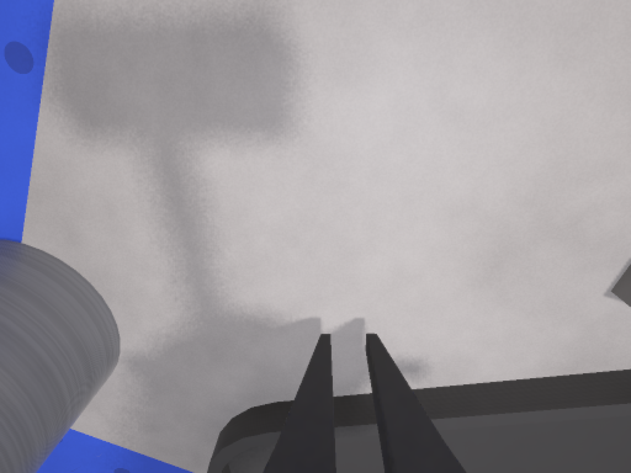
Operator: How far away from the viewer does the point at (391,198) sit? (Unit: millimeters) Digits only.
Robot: 141
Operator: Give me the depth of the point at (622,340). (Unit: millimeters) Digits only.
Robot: 159
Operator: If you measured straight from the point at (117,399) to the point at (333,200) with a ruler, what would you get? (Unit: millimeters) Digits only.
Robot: 157
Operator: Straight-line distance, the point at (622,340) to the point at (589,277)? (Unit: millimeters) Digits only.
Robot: 37
